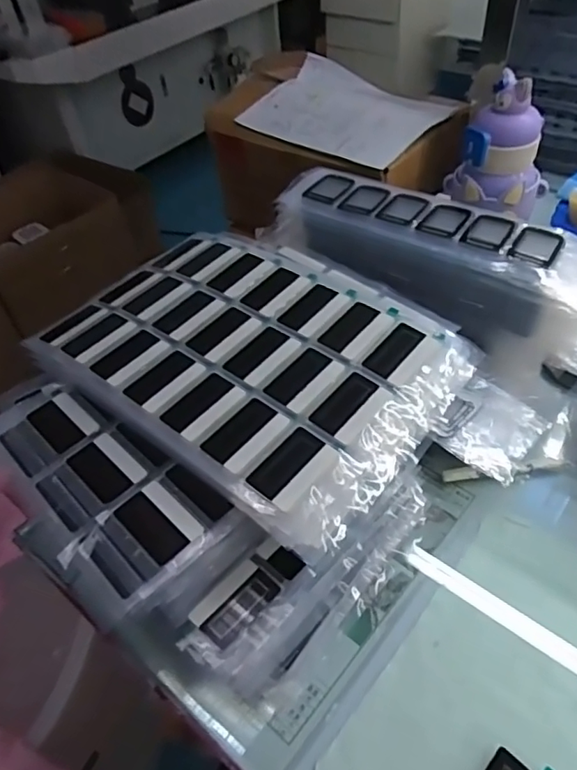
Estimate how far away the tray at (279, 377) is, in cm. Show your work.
Endpoints: (124, 276), (397, 476)
Physical size: about 27.2 cm
Size in the image = sqrt((397 - 124)^2 + (476 - 276)^2) = 338 px
Focal length: about 540 px
Distance from the camera = focal length * physical size / size in the image = 540 * 27.2 / 338 = 43.5 cm
